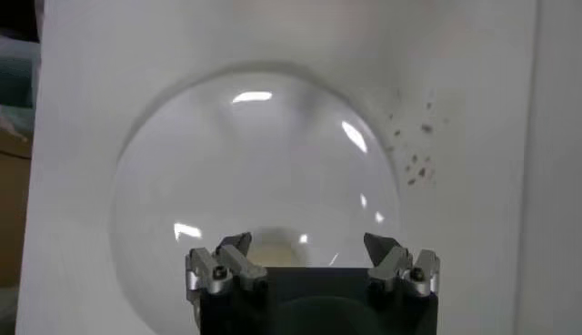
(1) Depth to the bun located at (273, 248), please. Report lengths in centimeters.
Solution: roughly 35 cm
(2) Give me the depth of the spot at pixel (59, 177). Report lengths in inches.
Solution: roughly 13 in
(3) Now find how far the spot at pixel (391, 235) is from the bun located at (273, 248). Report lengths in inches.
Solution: roughly 6 in
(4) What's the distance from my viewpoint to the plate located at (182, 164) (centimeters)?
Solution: roughly 33 cm
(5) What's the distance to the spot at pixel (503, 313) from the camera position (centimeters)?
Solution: roughly 40 cm
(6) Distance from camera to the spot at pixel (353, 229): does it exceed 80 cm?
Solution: no
